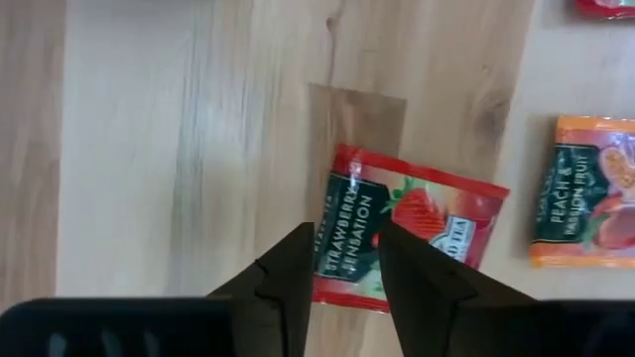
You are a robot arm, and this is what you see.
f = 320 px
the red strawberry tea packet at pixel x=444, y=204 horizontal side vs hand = Right
